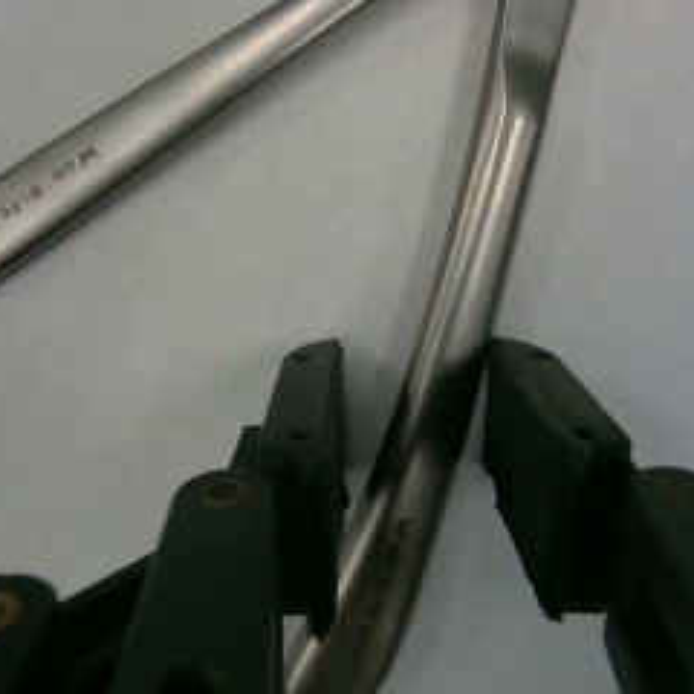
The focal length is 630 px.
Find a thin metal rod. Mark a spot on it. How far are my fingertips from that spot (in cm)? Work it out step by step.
Where the fingertips would meet: at (417, 389), depth ≈ 11.4 cm
Thin metal rod: at (13, 215), depth ≈ 10.4 cm
Forward = object depth − fingertip depth = 10.4 − 11.4 = -1.0 cm
Right of the fingertips ≈ -6.8 cm
Down from the fingertips ≈ -2.9 cm
Distance = √(forward² + right² + down²) = √((-1.0)² + (-6.8)² + (-2.9)²) = 7.5 cm
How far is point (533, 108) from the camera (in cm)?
10.4
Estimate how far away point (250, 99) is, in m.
0.104
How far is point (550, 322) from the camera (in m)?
0.109
